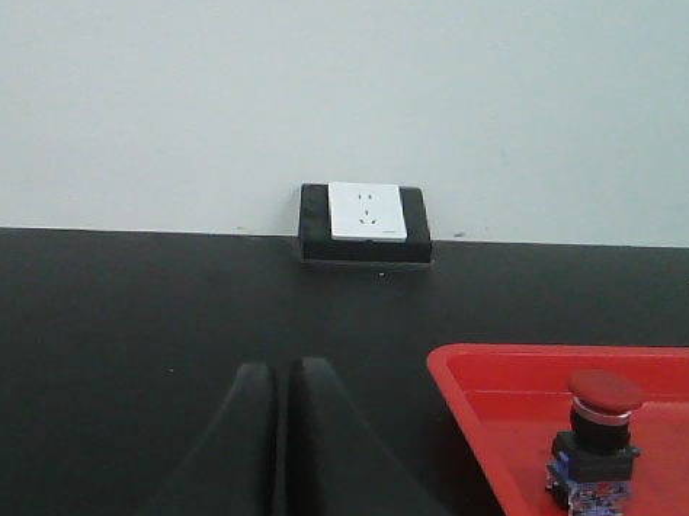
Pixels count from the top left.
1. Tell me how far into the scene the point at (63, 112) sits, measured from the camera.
About 81.4cm
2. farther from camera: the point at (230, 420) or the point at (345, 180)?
The point at (345, 180)
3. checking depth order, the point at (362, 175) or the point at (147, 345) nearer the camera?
The point at (147, 345)
